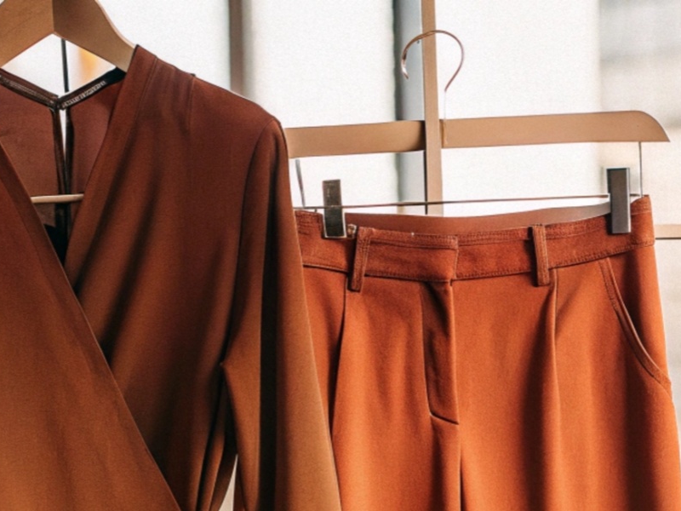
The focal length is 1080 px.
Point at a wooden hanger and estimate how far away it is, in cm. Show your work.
Pixel: (478, 138)
Edges: (288, 151), (664, 141)
Apparent span = √((664 - 288)² + (151 - 141)²) = 376 px
Physical span ≈ 38.5 cm
Distance = focal length · physical span / apparent span = 1080 · 38.5 / 376 = 110.6 cm
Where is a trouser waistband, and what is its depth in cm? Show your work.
Pixel: (472, 243)
Edges: (301, 249), (655, 236)
Apparent span = √((655 - 301)² + (249 - 236)²) = 354 px
Physical span ≈ 34.5 cm
Distance = focal length · physical span / apparent span = 1080 · 34.5 / 354 = 105.3 cm
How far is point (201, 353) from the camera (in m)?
0.971
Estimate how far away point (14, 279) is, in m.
0.971
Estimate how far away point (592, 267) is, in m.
1.058
